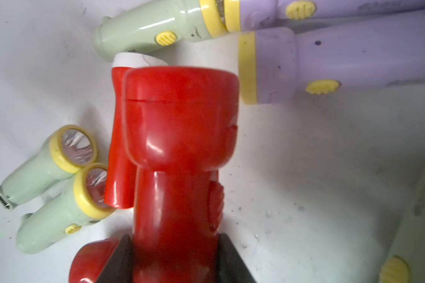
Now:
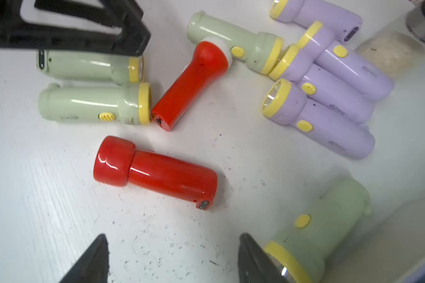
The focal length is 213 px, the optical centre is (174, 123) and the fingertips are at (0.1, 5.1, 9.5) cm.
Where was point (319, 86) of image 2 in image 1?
out of view
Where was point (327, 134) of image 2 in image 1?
[378, 73]
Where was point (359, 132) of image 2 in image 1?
out of view
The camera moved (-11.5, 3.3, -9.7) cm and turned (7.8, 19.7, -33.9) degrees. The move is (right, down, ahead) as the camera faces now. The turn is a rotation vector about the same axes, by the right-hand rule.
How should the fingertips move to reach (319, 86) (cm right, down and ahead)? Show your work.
In image 1: out of view, so can't triangulate
Depth by eye ≈ 25.6 cm
Right of the camera ≈ 17.4 cm
Down from the camera ≈ -4.1 cm
Offset = (right, down, depth) − fingertips = (17.4, -4.1, 25.6) − (0.1, 5.1, 9.5) = (17.3, -9.2, 16.1) cm
Between the fingers? no
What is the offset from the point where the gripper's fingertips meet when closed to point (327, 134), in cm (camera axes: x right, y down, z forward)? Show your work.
In image 1: (378, 73)
Lens distortion: small
Corrected for the turn = (378, 73) rotated by (-7.8, -19.7, 33.9) degrees = (261, 187)
Parallax in x = 261 − 327 = -66 px
Pixels from centre = 261 − 174 = 87 px
Depth = (focal length × move right − pixels from centre × move ahead) ÷ parallax = (213 × (-11.5) − 87 × (-9.7)) ÷ (-66) = (-2449.5 − (-843.9)) ÷ (-66) = -1605.6 ÷ (-66) = 24.3 cm
Right of the camera = (x − centre x) × depth ÷ focal length = (327 − 174) × 24.3 ÷ 213 = 17.5 cm
Down from the camera = (y − centre y) × depth ÷ focal length = (134 − 123) × 24.3 ÷ 213 = 1.3 cm
Offset = (right, down, depth) − fingertips = (17.5, 1.3, 24.3) − (0.1, 5.1, 9.5) = (17.4, -3.8, 14.8) cm
Between the fingers? no
